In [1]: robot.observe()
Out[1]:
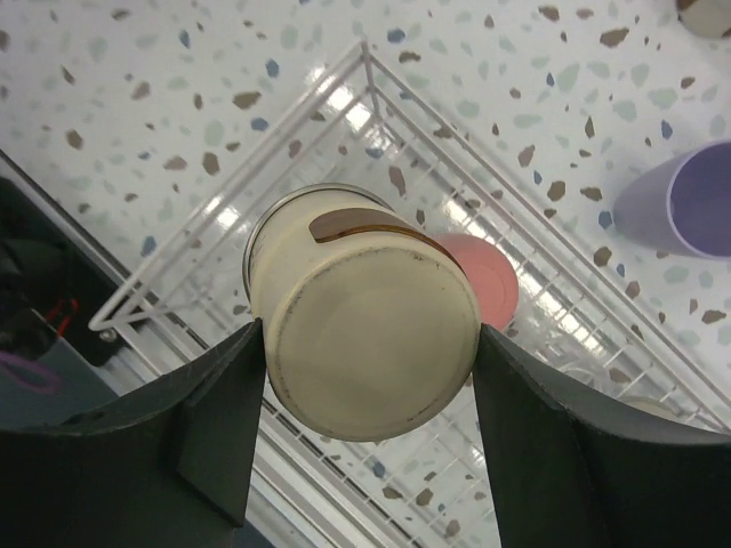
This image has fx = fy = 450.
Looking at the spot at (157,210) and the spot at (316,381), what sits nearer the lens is the spot at (316,381).
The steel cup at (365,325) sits 13 cm from the camera.
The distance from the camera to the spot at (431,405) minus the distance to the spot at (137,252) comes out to -28 cm.
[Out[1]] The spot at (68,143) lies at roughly 42 cm from the camera.
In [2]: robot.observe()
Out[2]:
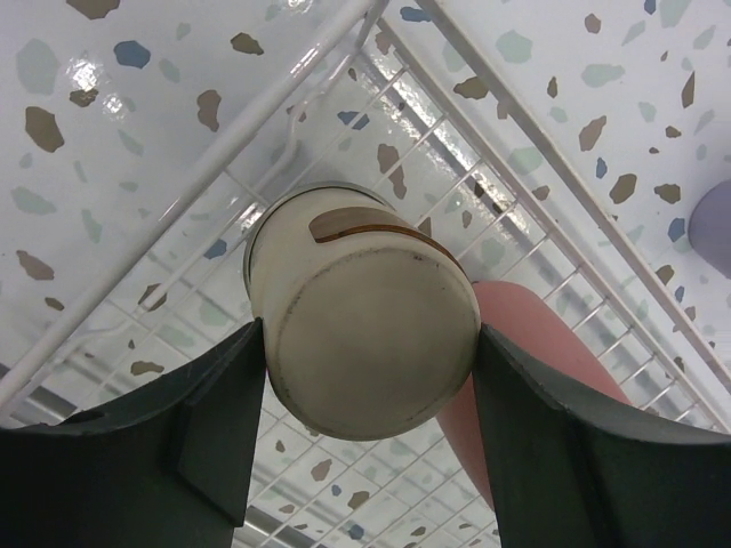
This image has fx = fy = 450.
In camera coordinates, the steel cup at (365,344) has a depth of 13 cm.
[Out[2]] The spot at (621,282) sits 29 cm from the camera.
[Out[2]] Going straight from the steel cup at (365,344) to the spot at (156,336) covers 18 cm.
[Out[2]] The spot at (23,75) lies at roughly 21 cm from the camera.
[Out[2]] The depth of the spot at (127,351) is 26 cm.
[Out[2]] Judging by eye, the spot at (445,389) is 14 cm from the camera.
